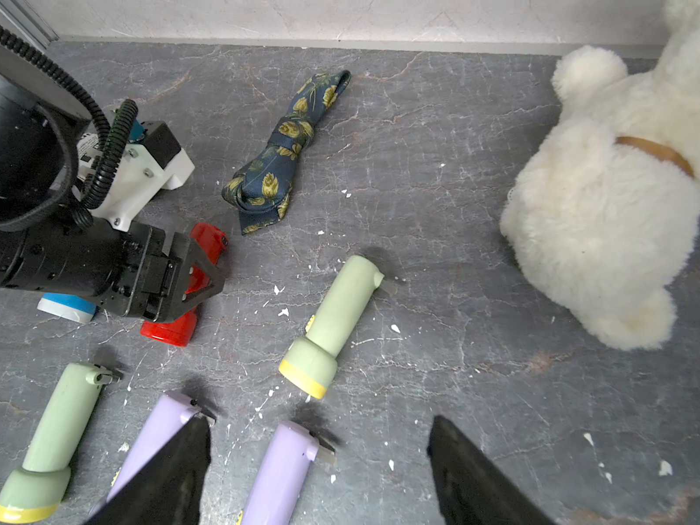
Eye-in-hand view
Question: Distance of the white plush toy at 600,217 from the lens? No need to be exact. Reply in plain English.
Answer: About 8 in.

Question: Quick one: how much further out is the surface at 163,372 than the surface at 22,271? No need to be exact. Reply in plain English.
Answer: About 5 in.

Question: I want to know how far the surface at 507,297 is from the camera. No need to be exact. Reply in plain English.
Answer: Depth: 11 in.

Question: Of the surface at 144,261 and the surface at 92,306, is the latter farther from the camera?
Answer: Yes

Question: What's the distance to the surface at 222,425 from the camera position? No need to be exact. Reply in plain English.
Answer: Looks like 10 in.

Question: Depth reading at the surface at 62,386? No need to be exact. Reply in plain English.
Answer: The surface at 62,386 sits about 10 in away.

